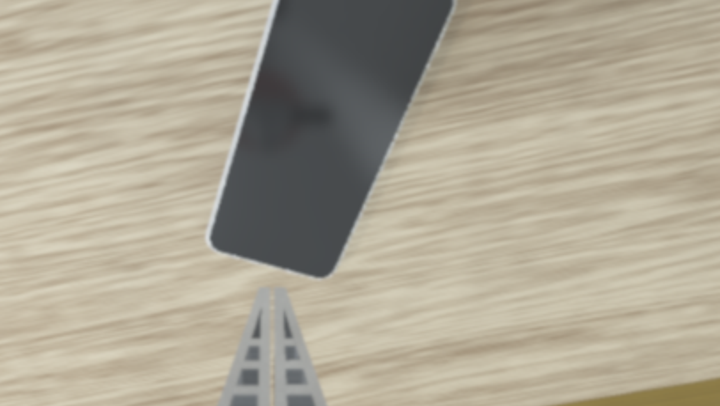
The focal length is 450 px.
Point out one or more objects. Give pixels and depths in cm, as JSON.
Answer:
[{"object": "phone", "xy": [325, 101], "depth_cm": 21.8}]

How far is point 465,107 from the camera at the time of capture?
24.2 centimetres

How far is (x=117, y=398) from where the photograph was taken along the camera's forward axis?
0.273 m

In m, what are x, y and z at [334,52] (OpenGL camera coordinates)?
(-0.013, 0.068, -0.210)

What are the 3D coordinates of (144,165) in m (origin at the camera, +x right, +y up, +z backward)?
(-0.112, 0.019, -0.219)

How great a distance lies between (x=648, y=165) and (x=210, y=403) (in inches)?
11.84

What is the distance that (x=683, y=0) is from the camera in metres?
0.243

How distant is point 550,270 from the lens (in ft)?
0.964

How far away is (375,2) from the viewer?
0.676ft

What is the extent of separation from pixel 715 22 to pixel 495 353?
209 millimetres

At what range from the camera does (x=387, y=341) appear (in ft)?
0.965

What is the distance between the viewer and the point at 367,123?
0.742 feet

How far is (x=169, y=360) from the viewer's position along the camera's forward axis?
0.883 feet
